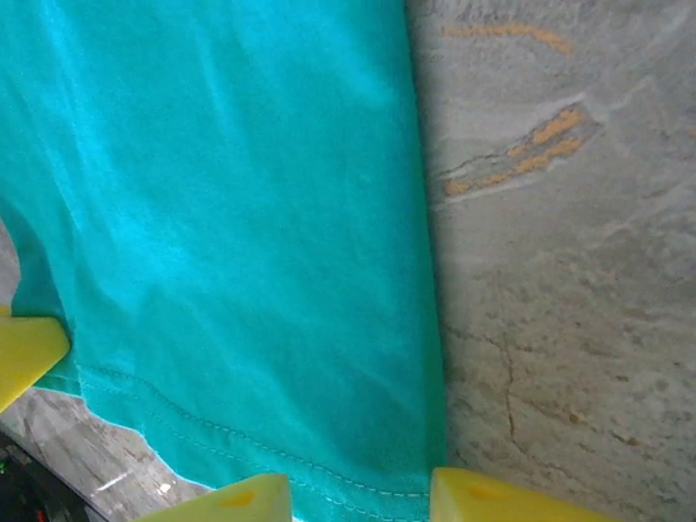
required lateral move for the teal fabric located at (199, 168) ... left
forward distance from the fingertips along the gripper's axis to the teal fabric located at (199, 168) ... 0.041 m
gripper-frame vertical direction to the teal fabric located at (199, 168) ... up
